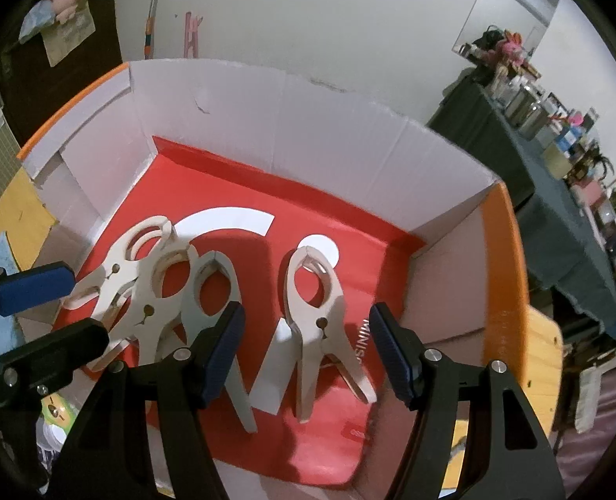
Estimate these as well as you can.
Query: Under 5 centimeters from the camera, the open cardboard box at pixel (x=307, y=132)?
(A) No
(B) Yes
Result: A
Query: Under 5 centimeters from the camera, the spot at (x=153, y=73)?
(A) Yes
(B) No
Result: B
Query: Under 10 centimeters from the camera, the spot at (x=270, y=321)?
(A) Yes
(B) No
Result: B
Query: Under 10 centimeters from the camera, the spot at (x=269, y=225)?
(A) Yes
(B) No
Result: B
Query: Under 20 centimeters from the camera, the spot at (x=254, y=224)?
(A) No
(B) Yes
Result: B
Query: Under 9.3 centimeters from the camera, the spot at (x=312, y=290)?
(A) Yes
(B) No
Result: B
